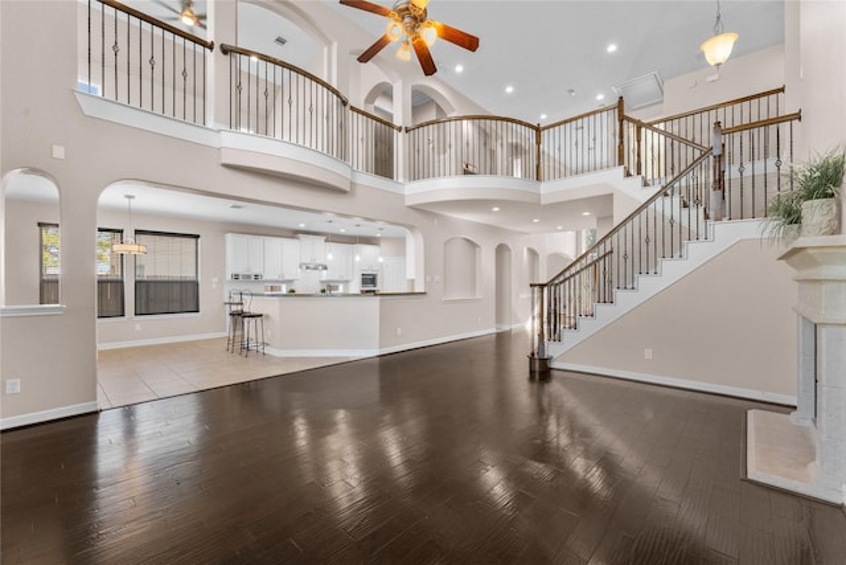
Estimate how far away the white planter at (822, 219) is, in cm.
224.8
